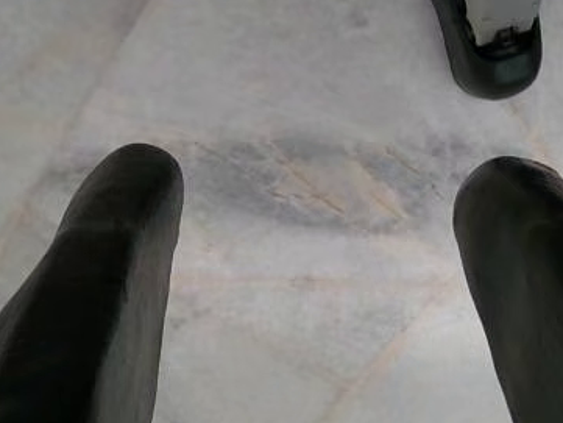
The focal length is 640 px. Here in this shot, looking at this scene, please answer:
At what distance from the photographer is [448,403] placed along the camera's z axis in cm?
59.9

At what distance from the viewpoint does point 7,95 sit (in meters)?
0.488

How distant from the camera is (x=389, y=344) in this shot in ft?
1.888

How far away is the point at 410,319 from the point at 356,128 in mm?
180

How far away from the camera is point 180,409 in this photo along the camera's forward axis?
1.960 feet

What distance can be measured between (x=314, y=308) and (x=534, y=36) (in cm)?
28.2

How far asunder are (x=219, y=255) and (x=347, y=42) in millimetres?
204

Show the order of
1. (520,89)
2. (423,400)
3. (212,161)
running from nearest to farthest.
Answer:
(520,89) < (212,161) < (423,400)

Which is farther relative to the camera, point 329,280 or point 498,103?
point 329,280

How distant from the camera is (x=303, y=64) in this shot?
484 millimetres

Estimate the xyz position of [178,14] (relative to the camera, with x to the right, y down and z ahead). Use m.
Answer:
(-0.078, -0.147, 0.466)

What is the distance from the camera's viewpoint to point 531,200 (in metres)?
0.086

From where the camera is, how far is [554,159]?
518mm

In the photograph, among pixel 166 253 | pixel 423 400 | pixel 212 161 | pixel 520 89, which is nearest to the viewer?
pixel 166 253

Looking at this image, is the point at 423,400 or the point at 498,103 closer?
the point at 498,103

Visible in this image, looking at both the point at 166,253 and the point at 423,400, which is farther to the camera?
the point at 423,400

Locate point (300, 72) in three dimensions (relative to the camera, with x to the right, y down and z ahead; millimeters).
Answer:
(14, -107, 486)

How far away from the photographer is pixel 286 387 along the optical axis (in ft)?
1.937

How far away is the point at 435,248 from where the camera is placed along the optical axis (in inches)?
21.38

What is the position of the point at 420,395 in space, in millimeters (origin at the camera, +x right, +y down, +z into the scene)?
(126, 168, 595)

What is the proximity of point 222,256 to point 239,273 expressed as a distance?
0.071 ft

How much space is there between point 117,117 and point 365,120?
0.196 metres

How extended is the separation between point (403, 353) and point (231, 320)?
15.6 cm
